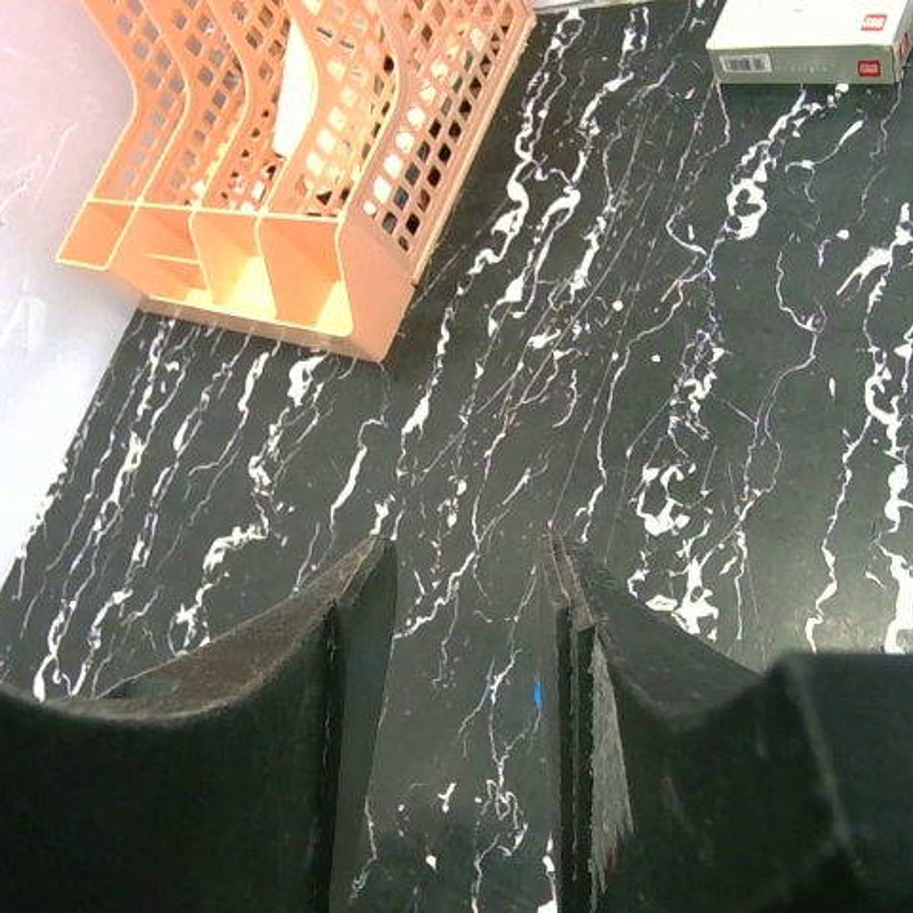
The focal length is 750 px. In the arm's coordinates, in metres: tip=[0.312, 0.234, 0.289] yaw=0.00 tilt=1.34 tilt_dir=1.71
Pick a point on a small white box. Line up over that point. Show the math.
Small white box: pixel (763, 38)
Where the gripper would land: (740, 694)
Offset right in the picture ≈ 0.074 m
Offset up in the picture ≈ 0.379 m
Picture right, in the arm's axes = (cos(yaw), sin(yaw)) = (cos(0.00), sin(0.00)) = (1.000, 0.000)
Picture up, in the arm's axes = (-sin(yaw), cos(yaw)) = (0.000, 1.000)
Move = offset right * picture right + offset up * picture up = 0.074 * (1.000, 0.000) + 0.379 * (0.000, 1.000) = (0.074, 0.379) m
New position = tip + move = (0.312, 0.234) + (0.074, 0.379) = (0.386, 0.613) m
Distance to move = sqrt(0.074^2 + 0.379^2) = 0.386 m
Lined up to begin with (within 0.02 m)? 0.386 >= 0.02, so no
